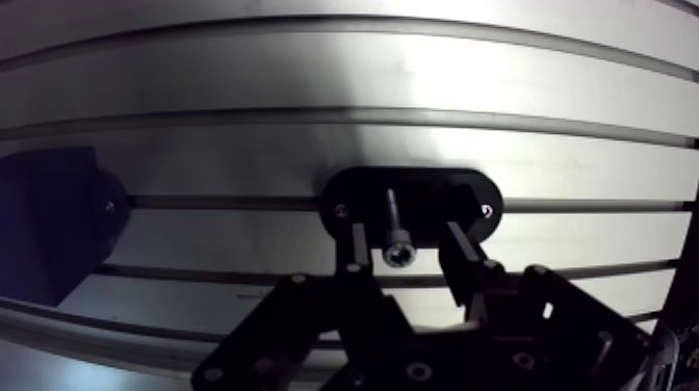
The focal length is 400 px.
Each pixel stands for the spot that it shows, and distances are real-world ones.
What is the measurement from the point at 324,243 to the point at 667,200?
0.255 m

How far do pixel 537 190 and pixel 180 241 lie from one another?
22.1 centimetres

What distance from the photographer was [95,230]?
0.711 ft

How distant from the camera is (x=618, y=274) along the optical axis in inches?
9.50

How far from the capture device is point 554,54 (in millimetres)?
195

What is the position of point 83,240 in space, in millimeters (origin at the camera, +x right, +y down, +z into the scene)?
(-150, 25, 204)

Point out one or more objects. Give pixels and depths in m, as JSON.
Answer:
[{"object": "dark block", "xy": [47, 234], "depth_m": 0.170}, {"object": "small socket-head bolt", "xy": [396, 250], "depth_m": 0.178}, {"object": "black oval holder", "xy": [473, 196], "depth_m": 0.203}]

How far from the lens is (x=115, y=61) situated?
0.655 feet

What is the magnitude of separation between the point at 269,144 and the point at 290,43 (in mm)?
56

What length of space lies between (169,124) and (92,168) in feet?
0.195

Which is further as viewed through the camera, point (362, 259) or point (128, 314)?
point (128, 314)

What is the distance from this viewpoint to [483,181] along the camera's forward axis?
214 mm

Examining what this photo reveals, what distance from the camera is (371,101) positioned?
20.6 cm

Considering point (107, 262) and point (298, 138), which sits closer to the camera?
point (298, 138)

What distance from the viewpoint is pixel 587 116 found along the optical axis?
0.673 feet

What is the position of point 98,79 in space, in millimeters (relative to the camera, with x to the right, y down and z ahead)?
(-142, -72, 202)

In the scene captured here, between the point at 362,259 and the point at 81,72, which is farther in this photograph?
the point at 81,72

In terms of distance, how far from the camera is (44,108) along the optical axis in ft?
0.680
